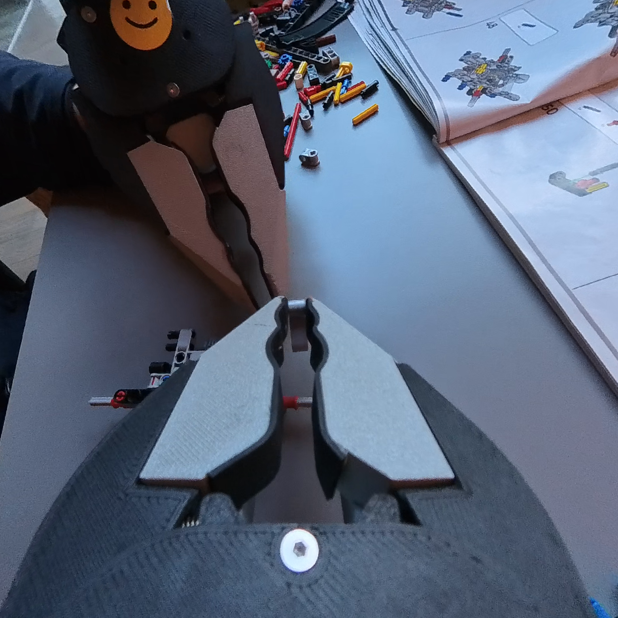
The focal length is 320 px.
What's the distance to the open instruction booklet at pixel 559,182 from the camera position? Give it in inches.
8 inches
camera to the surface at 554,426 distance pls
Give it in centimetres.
14 centimetres
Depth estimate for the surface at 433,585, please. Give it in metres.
0.04 metres
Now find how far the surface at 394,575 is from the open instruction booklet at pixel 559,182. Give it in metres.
0.23 metres
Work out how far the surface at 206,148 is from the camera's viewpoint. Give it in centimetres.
18 centimetres
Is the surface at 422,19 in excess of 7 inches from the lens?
yes
